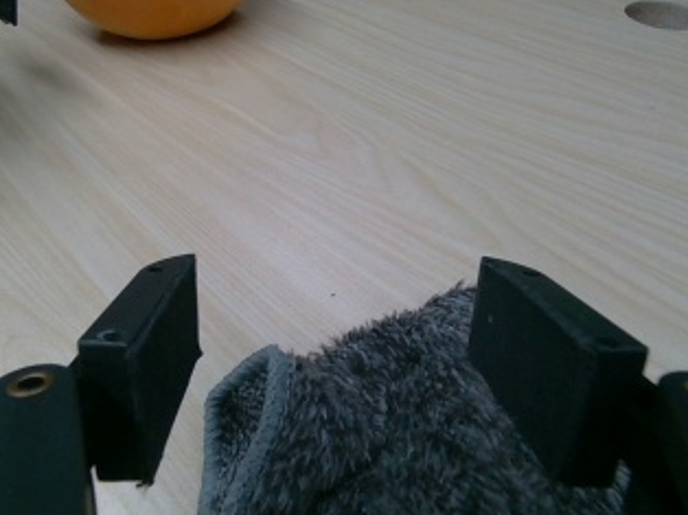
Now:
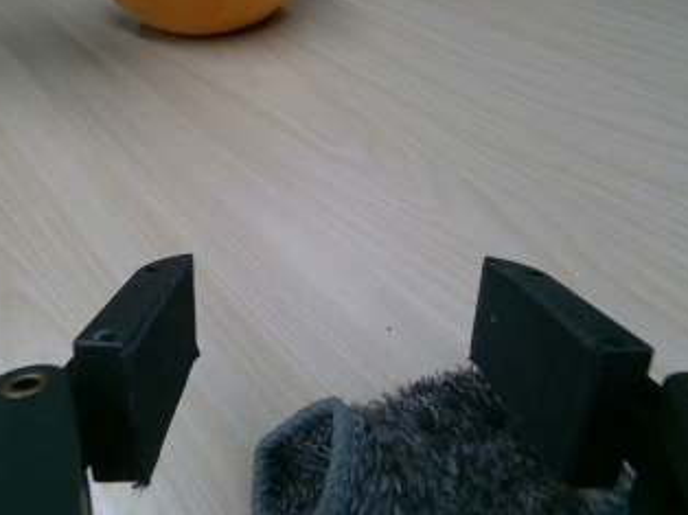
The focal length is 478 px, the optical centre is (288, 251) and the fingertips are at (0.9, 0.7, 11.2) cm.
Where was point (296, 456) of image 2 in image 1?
[243, 404]
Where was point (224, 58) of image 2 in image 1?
[182, 60]
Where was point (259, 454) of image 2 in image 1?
[209, 404]
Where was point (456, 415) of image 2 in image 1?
[384, 358]
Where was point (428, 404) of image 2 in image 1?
[358, 350]
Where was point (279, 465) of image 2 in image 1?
[229, 415]
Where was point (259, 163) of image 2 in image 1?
[214, 154]
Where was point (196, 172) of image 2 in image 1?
[154, 164]
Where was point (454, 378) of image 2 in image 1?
[381, 324]
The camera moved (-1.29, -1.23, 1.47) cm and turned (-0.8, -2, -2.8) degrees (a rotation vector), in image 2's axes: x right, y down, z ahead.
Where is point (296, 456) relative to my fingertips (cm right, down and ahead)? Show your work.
In image 1: (243, 404)
Lens distortion: small
Corrected for the turn = (243, 404) rotated by (0.8, 2, 2.8) degrees = (253, 394)
Shift in y = 394 - 456 = -62 px
Pixels from centre = 394 - 251 = 143 px
Depth = (focal length × move down - pixels from centre × move ahead) / shift = (478 × (-1.23) - 143 × 1.47) / (-62) = (-587.94 - 210.21) / (-62) = -798.15 / (-62) = 12.9 cm
Right of the camera = (x - centre x) × depth / focal length = (296 - 288) × 12.9 / 478 = 0.2 cm
Down from the camera = (y - centre y) × depth / focal length = (456 - 251) × 12.9 / 478 = 5.5 cm
From the fingertips = (right, down, depth) - fingertips = (0.2, 5.5, 12.9) - (0.9, 0.7, 11.2) = (-0.7, 4.8, 1.7) cm
Between the fingers? no
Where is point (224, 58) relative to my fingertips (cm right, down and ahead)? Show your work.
In image 1: (182, 60)
Lens distortion: small
Corrected for the turn = (182, 60) rotated by (0.8, 2, 2.8) degrees = (208, 49)
Shift in x = 208 - 224 = -16 px
Pixels from centre = 208 - 288 = -80 px
Depth = (focal length × move right - pixels from centre × move ahead) / shift = (478 × (-1.29) - (-80) × 1.47) / (-16) = (-616.62 - (-117.6)) / (-16) = -499.02 / (-16) = 31.2 cm
Right of the camera = (x - centre x) × depth / focal length = (224 - 288) × 31.2 / 478 = -4.2 cm
Down from the camera = (y - centre y) × depth / focal length = (58 - 251) × 31.2 / 478 = -12.6 cm
From the fingertips = (right, down, depth) - fingertips = (-4.2, -12.6, 31.2) - (0.9, 0.7, 11.2) = (-5.1, -13.3, 20.0) cm
Between the fingers? no
